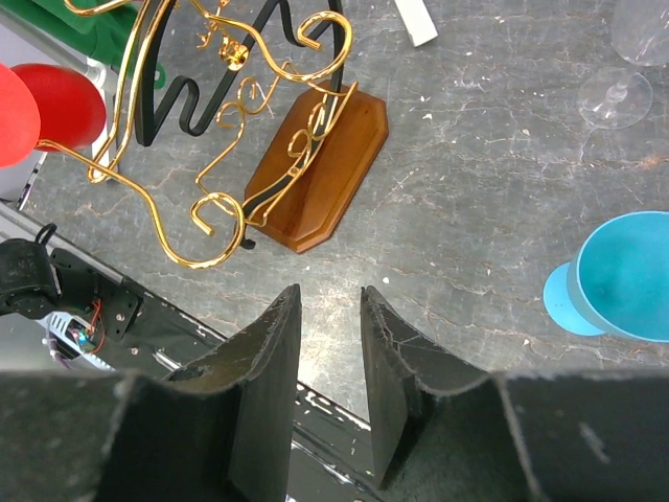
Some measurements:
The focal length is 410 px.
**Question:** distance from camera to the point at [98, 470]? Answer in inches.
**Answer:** 1.2 inches.

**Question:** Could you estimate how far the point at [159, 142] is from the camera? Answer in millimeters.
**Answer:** 614 millimeters.

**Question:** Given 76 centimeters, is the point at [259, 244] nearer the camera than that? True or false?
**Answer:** True.

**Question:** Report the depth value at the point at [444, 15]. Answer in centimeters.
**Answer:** 50.3 centimeters.

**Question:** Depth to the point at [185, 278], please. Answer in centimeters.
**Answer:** 55.3 centimeters.

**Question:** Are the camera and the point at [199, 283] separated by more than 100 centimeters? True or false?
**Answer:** False.

